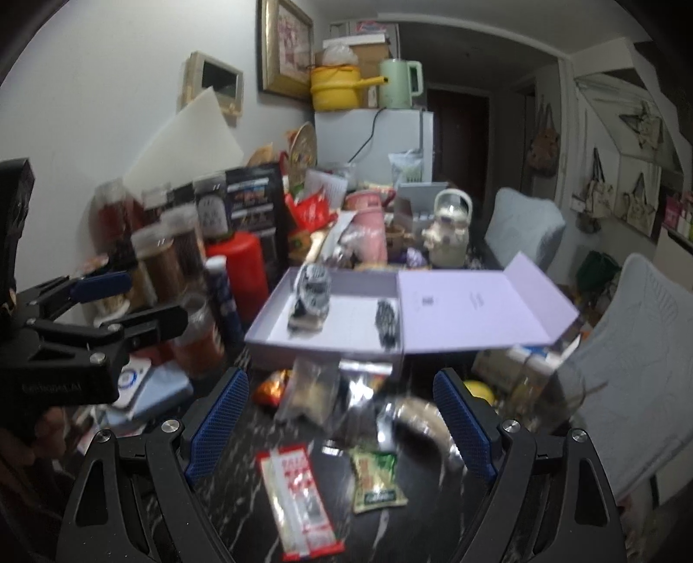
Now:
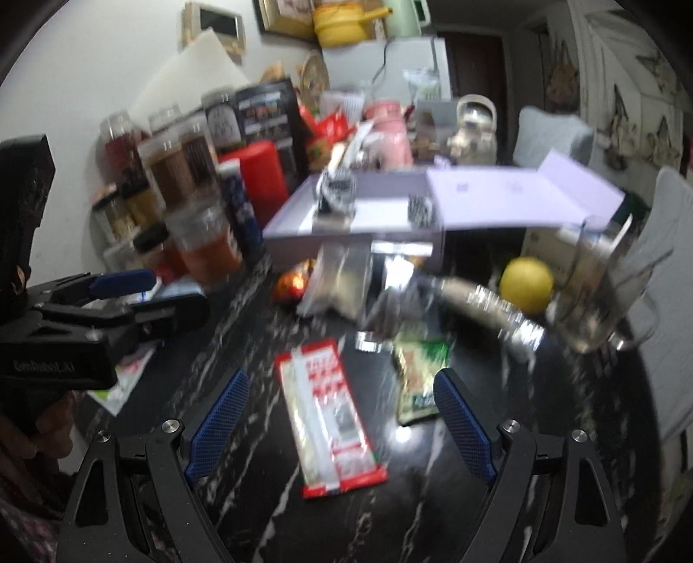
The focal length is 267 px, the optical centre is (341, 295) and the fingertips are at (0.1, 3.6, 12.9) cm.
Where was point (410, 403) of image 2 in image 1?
[363, 499]
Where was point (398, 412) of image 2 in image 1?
[353, 505]
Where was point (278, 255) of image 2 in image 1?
[257, 355]
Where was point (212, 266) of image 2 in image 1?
[198, 360]
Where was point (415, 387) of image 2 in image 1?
[367, 488]
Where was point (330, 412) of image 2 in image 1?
[302, 502]
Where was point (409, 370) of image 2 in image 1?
[363, 475]
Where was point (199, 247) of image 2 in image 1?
[187, 343]
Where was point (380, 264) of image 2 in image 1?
[345, 382]
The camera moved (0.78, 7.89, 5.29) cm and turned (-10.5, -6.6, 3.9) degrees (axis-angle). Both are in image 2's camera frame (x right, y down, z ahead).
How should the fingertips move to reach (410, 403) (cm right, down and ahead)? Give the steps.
In image 1: (363, 499)
Lens distortion: too large to triangulate
Depth ≈ 18.4 cm
Right of the camera ≈ 5.2 cm
Down from the camera ≈ 8.1 cm
From the fingertips = (right, down, depth) - fingertips = (5.2, 8.1, 18.4) - (0.1, 3.6, 12.9) = (5.1, 4.5, 5.5) cm
Between the fingers? no
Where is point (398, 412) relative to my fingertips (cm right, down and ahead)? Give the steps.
In image 1: (353, 505)
Lens distortion: too large to triangulate
Depth ≈ 18.4 cm
Right of the camera ≈ 4.3 cm
Down from the camera ≈ 8.8 cm
From the fingertips = (right, down, depth) - fingertips = (4.3, 8.8, 18.4) - (0.1, 3.6, 12.9) = (4.2, 5.2, 5.5) cm
Between the fingers? no
